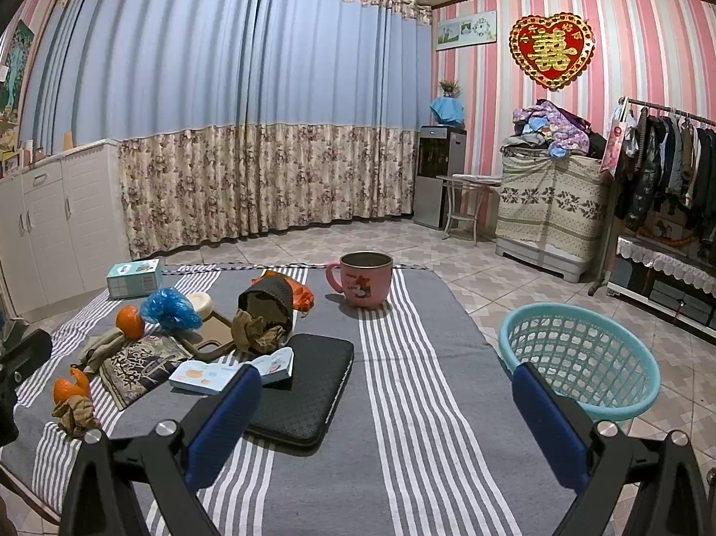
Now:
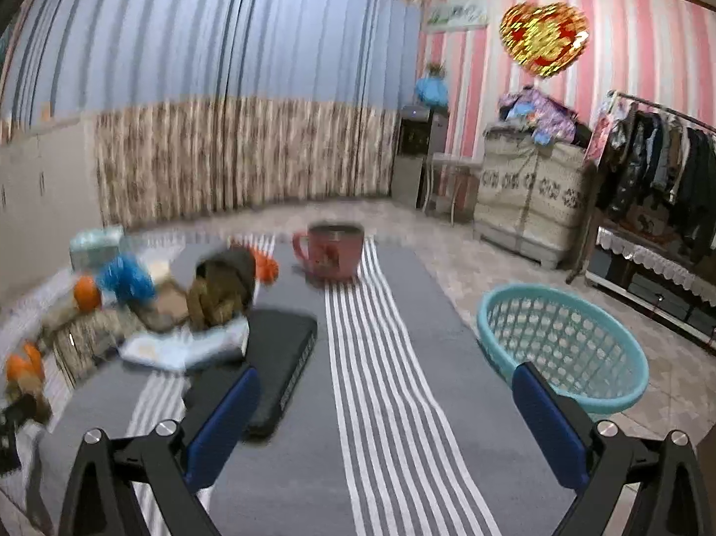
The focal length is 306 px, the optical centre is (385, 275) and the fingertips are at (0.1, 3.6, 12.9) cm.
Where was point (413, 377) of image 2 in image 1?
[441, 393]
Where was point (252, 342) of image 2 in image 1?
[295, 366]
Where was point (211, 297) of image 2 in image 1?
[256, 326]
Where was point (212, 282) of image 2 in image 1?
[255, 312]
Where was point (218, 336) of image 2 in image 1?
[264, 361]
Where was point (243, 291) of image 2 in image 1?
[284, 320]
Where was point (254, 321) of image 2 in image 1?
[296, 346]
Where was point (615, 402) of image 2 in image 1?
[629, 409]
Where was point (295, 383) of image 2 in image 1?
[337, 401]
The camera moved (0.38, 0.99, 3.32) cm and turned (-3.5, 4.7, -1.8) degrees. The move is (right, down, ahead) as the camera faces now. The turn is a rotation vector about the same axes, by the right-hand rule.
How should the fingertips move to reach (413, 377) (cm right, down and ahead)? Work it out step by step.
Same point in image 1: (441, 393)
Lens distortion: small
Corrected for the turn = (441, 393) rotated by (3.5, -4.7, 1.8) degrees = (411, 372)
Parallax in y = 372 − 377 = -5 px, too small to triangulate
Depth ≈ 26.5 cm
Right of the camera ≈ 2.5 cm
Down from the camera ≈ 9.3 cm
From the fingertips = (right, down, depth) − fingertips = (2.5, 9.3, 26.5) − (0.1, 3.6, 12.9) = (2.4, 5.7, 13.6) cm
Between the fingers? no
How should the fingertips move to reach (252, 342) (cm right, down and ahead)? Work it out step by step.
Same point in image 1: (295, 366)
Lens distortion: too large to triangulate
Depth ≈ 25.4 cm
Right of the camera ≈ -12.2 cm
Down from the camera ≈ 6.1 cm
From the fingertips = (right, down, depth) − fingertips = (-12.2, 6.1, 25.4) − (0.1, 3.6, 12.9) = (-12.3, 2.5, 12.5) cm
Between the fingers? no
